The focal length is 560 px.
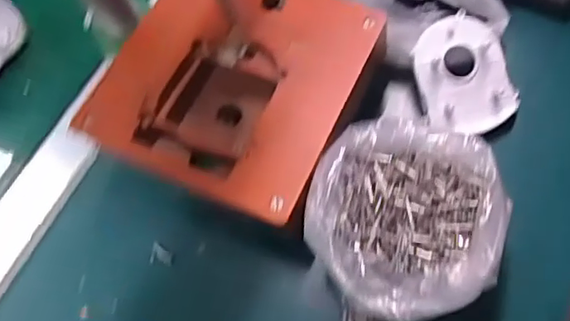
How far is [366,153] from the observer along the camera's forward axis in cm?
33.0

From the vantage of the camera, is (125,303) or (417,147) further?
(125,303)

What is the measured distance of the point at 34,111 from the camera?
1.585 ft

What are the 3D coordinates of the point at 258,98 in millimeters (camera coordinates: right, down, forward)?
(-16, -43, 383)

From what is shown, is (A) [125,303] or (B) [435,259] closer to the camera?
(B) [435,259]

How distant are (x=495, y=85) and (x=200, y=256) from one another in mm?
232

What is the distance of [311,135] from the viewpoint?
0.343m

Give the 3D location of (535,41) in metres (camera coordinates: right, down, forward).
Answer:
(0.197, -0.093, 0.409)

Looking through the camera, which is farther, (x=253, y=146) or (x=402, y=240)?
(x=253, y=146)

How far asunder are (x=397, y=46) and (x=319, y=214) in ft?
0.479

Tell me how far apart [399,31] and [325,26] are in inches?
2.56

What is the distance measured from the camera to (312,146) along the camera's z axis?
1.115ft

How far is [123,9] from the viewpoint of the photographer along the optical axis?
1.295 feet

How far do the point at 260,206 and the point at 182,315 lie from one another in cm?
10.6

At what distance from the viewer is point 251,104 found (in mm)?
384

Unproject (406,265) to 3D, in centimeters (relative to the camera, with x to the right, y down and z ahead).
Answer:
(6.5, 5.5, 30.0)

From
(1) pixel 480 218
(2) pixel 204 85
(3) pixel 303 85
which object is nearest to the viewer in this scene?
(1) pixel 480 218

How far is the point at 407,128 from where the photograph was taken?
31.9cm

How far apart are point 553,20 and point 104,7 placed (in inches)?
13.00

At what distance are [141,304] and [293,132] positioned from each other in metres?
0.153

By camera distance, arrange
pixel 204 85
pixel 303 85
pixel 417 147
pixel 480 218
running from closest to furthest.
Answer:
pixel 480 218 < pixel 417 147 < pixel 303 85 < pixel 204 85

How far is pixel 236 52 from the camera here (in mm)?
374

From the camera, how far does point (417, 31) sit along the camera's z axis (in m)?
0.389
